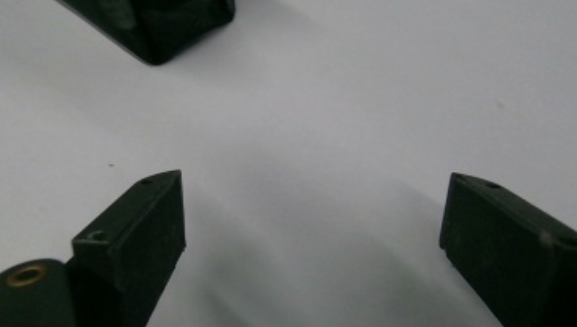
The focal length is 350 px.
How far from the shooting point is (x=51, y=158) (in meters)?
0.132

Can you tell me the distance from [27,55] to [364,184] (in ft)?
0.552

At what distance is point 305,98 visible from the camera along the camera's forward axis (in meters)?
0.151

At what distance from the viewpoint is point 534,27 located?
18.0 cm

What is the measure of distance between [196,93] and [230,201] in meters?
0.056

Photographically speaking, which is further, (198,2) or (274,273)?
(198,2)

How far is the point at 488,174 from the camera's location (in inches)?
5.24

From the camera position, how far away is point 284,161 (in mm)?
134

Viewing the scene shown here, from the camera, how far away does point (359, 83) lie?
6.17 inches

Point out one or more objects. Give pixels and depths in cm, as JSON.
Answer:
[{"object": "pouch", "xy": [157, 11], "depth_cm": 14.3}]

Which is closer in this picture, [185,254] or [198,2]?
[185,254]

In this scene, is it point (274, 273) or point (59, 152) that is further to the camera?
point (59, 152)

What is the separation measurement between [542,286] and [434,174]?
0.242ft

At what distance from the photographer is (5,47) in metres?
0.165

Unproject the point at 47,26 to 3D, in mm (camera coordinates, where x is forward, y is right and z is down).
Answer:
(174, -125, -71)

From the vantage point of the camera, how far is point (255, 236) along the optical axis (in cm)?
11.8

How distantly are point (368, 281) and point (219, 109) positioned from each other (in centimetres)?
9.0

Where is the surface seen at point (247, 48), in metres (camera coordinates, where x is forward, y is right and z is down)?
(0.167, -0.020, -0.056)
